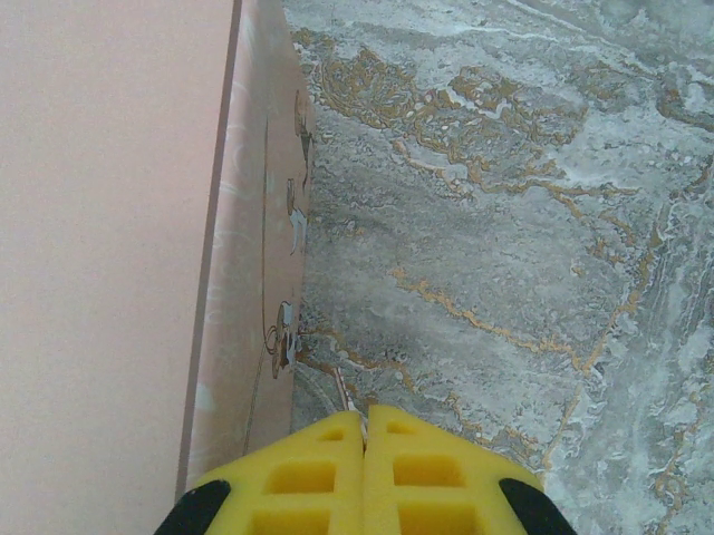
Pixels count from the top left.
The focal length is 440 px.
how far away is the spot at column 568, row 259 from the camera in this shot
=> 15.2 cm
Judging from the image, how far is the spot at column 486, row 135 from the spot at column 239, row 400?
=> 12.6 cm
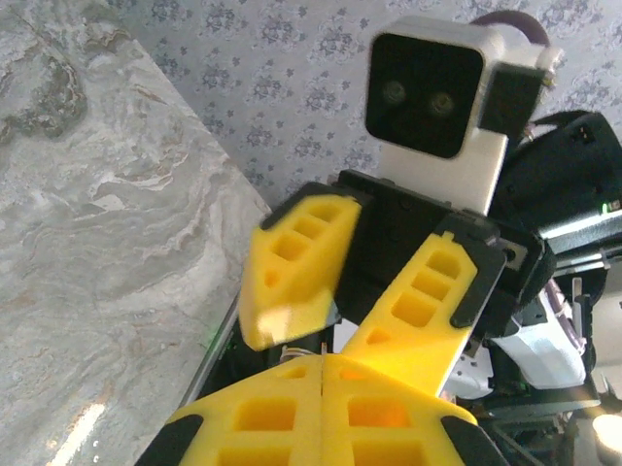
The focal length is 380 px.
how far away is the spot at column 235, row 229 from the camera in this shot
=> 58.4 cm
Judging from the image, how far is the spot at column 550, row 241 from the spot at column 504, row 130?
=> 12.1 cm
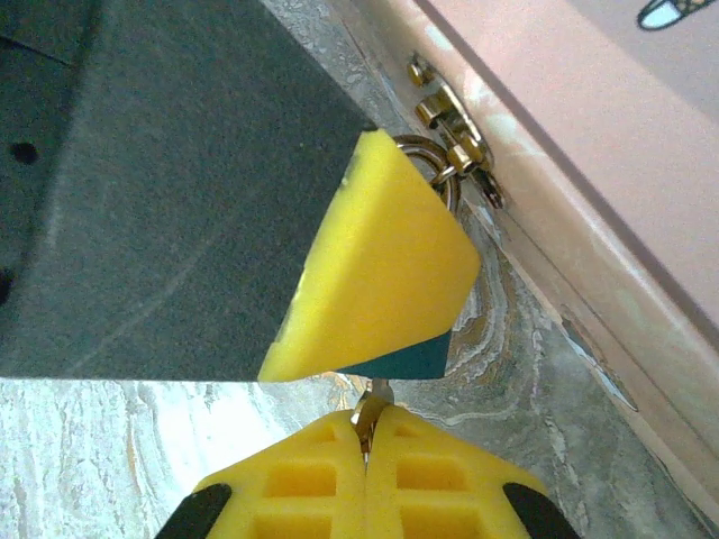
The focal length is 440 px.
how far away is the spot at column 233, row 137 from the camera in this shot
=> 5.0 cm
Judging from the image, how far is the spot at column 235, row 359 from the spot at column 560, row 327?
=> 9.4 cm
